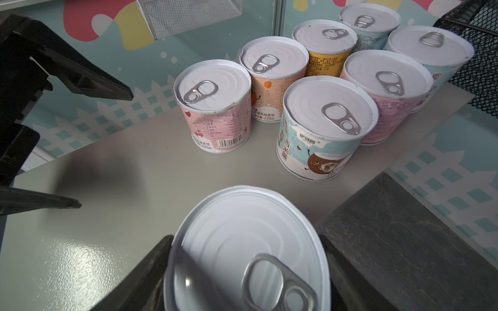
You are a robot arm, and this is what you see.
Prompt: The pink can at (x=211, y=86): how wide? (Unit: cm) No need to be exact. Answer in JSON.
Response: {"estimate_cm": 7}

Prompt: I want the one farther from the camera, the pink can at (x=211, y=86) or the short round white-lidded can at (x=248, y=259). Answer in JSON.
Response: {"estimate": "pink can"}

